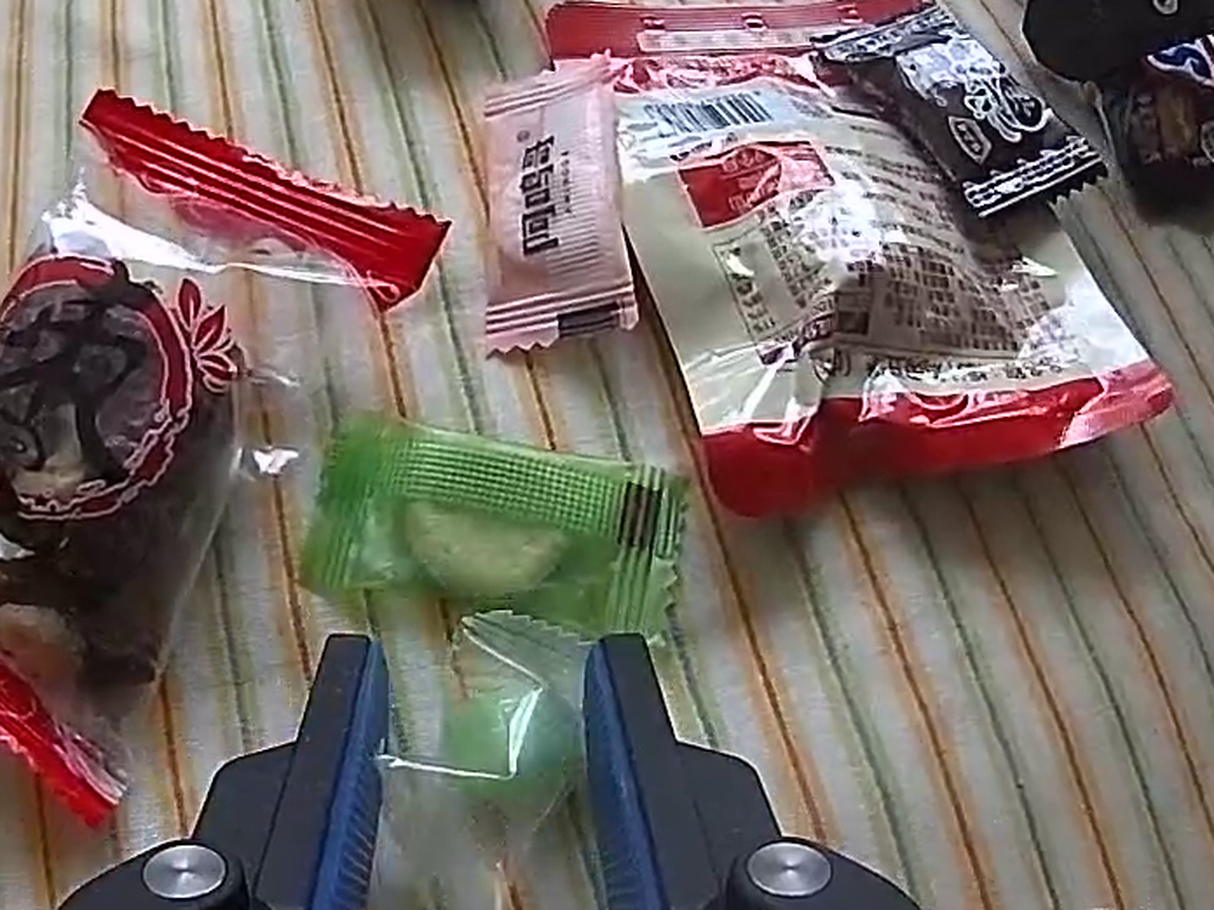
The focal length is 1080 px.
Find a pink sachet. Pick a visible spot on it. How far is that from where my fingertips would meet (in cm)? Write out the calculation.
Where the fingertips would meet: at (486, 671), depth ≈ 13.1 cm
Pink sachet: at (552, 211), depth ≈ 15.4 cm
Forward = object depth − fingertip depth = 15.4 − 13.1 = 2.3 cm
Right of the fingertips ≈ 0.9 cm
Down from the fingertips ≈ -6.1 cm
Total distance = √(forward² + right² + down²) = √(2.3² + 0.9² + (-6.1)²) = 6.6 cm
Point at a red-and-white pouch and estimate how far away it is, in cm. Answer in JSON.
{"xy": [857, 281], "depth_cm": 13.8}
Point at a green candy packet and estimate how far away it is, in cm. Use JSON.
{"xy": [491, 525], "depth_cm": 13.4}
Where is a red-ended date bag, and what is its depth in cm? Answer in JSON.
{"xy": [89, 421], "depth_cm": 11.7}
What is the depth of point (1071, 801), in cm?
11.6
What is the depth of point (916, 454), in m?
0.134
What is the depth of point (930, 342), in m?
0.142
